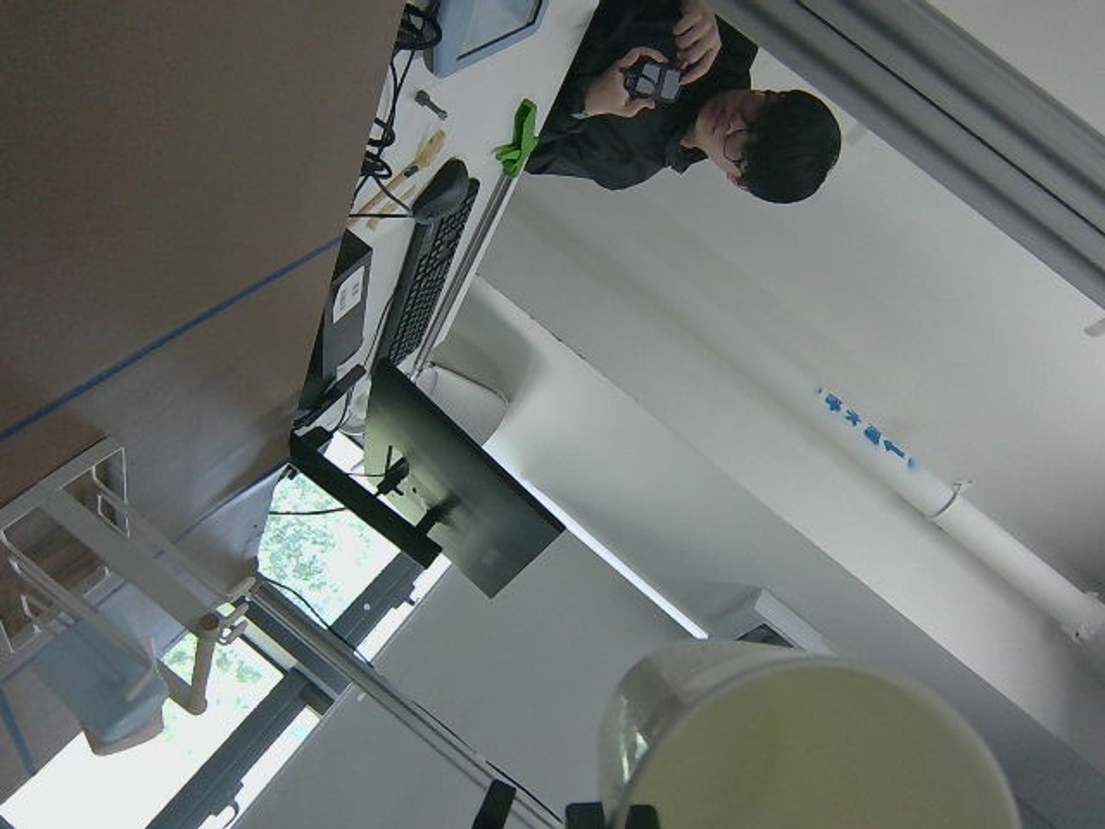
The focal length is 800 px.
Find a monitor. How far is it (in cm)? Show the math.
Location: (442, 482)
Endpoints: (367, 410), (527, 562)
Apparent size = sqrt((527 - 367)^2 + (562 - 410)^2) = 221 px
Actual size ≈ 31.2 cm
Depth = focal length * actual size / apparent size = 800 * 31.2 / 221 = 112.9 cm
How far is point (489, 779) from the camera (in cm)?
127.4
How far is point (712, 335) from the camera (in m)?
2.537
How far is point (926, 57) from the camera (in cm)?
41.4
